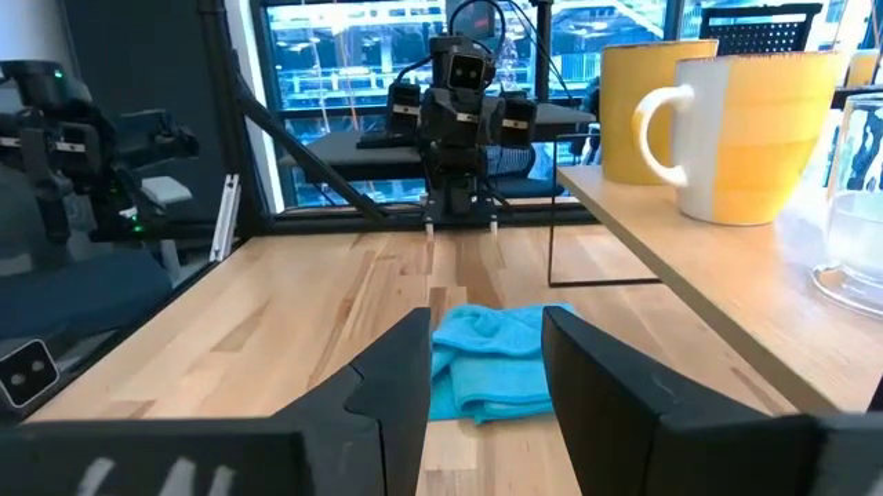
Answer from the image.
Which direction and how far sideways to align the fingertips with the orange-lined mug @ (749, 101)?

Right by 0.163 meters.

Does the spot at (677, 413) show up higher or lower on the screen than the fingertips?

Lower.

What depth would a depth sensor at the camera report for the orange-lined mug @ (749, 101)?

0.257 meters.

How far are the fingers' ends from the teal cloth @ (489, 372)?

0.274 meters.

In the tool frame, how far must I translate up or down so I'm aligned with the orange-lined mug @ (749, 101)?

Up by 0.046 meters.

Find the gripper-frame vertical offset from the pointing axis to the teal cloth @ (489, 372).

Down by 0.169 meters.

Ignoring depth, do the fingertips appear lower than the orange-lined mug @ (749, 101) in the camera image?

Yes.

